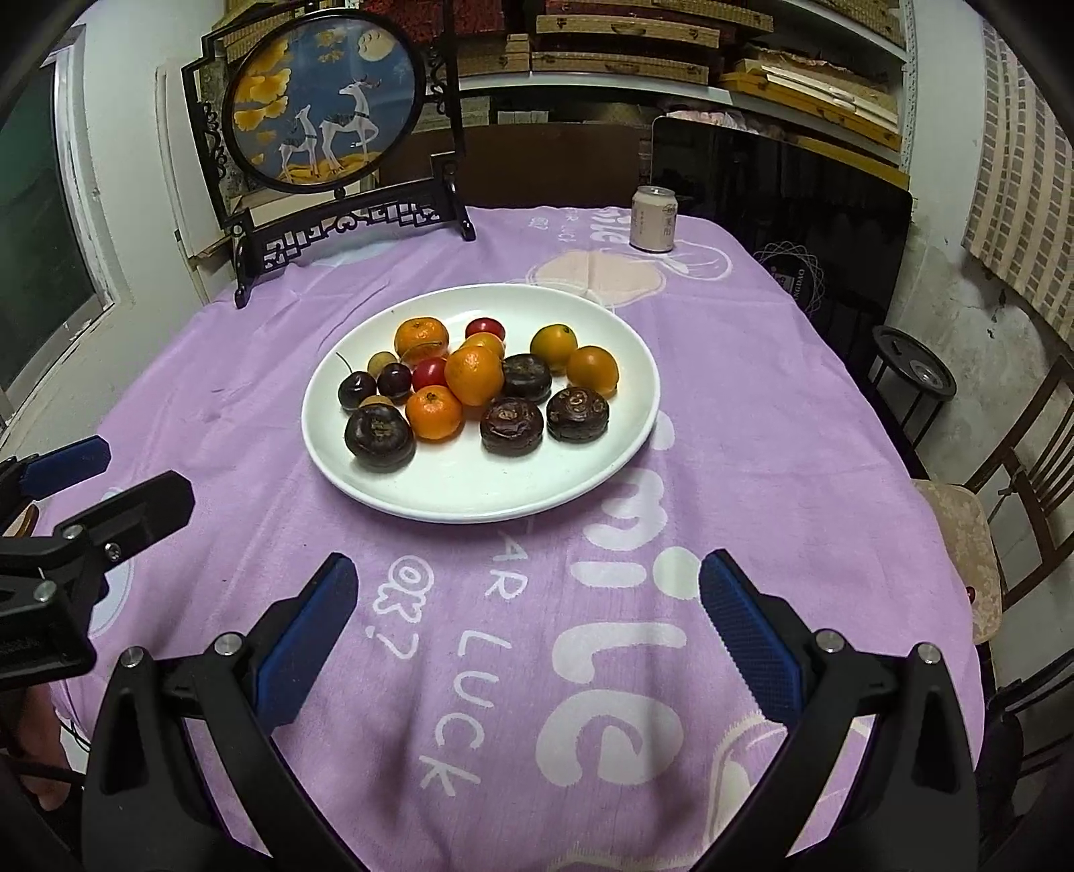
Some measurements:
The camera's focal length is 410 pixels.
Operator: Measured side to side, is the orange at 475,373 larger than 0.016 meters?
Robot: yes
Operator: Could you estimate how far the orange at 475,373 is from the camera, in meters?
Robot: about 0.267 meters
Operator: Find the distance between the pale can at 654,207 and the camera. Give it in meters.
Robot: about 0.476 meters
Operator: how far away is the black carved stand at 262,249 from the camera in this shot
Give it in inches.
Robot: about 20.0 inches
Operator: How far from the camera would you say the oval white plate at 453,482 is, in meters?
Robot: about 0.250 meters
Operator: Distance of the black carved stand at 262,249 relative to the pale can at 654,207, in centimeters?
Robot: about 59.8 centimeters
